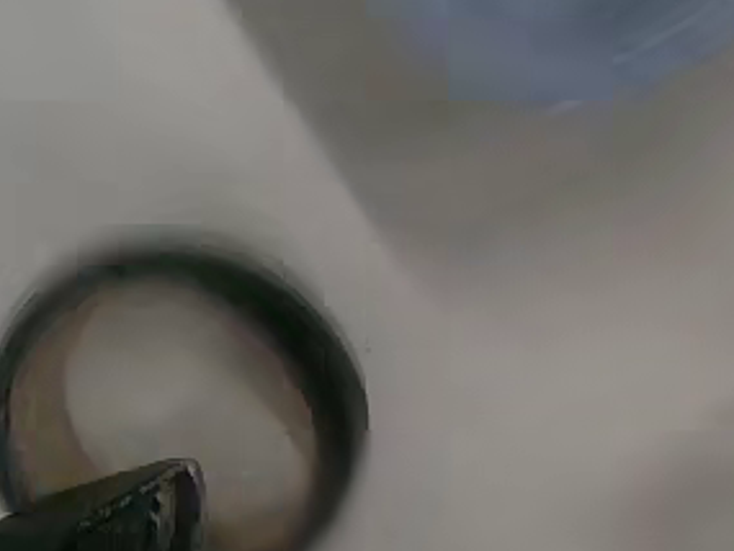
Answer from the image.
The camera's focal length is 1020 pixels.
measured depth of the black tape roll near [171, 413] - 4.2 in
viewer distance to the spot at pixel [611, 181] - 3.7 in
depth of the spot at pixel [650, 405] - 3.9 in
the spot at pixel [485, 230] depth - 3.8 in
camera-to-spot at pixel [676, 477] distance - 4.0 in
